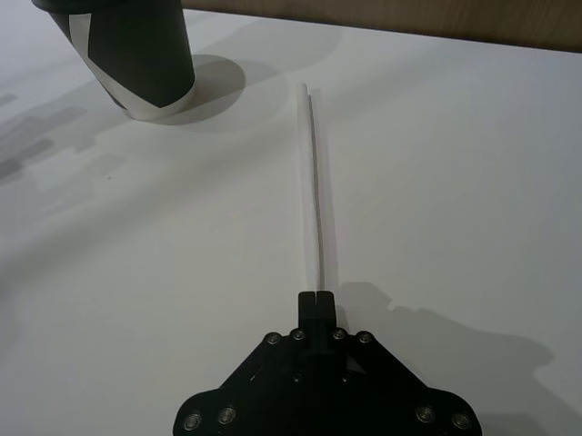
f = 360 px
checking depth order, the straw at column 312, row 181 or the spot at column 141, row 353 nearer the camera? the spot at column 141, row 353
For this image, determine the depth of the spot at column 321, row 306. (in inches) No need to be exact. 6 in
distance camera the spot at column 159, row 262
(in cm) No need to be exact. 20 cm
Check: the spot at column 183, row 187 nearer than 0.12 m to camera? no
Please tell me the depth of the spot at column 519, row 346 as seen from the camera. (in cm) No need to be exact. 17 cm
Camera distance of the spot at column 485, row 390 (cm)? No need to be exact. 16 cm
